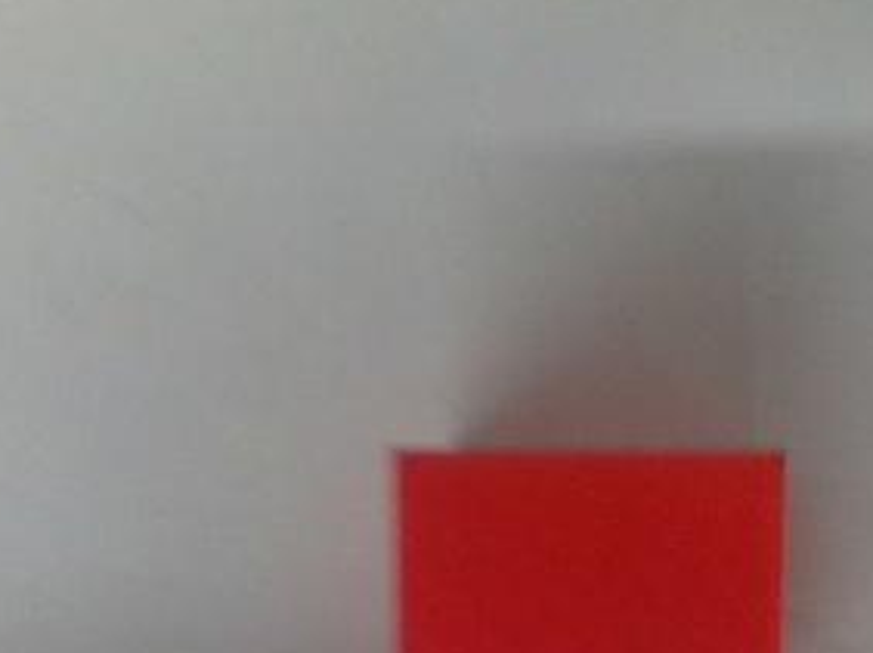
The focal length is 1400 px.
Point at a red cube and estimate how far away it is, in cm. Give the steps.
Location: (589, 558)
Edges: (400, 645), (778, 645)
Size in the image = 778 − 400 = 378 px
True size ≈ 4.6 cm
Depth = focal length × true size ÷ size in the image = 1400 × 4.6 ÷ 378 = 17.0 cm
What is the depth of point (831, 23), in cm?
23.0
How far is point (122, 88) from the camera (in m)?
0.242
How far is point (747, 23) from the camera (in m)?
0.231
